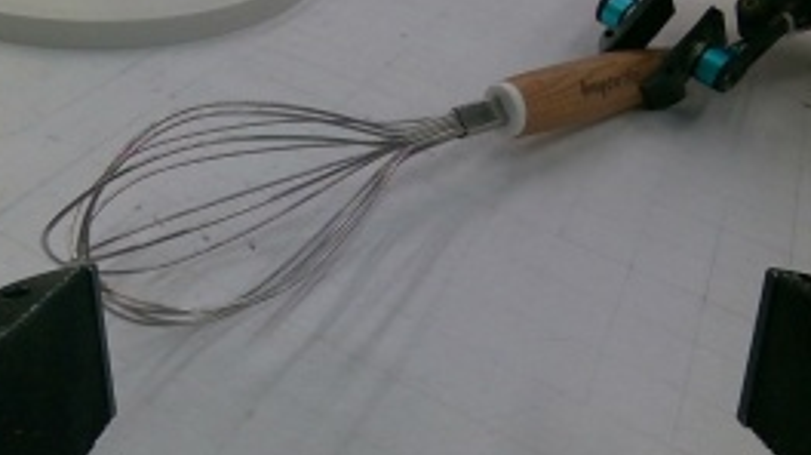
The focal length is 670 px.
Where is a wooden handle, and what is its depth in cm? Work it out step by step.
Pixel: (560, 96)
Endpoints: (575, 64), (589, 120)
Apparent size = √((589 − 575)² + (120 − 64)²) = 58 px
Physical size ≈ 2.3 cm
Distance = focal length × physical size ÷ apparent size = 670 × 2.3 ÷ 58 = 26.6 cm
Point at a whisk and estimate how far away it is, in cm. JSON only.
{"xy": [247, 182], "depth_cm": 22.4}
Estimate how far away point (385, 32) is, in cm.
31.2
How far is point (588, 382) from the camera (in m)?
0.183
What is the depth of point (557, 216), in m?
0.232
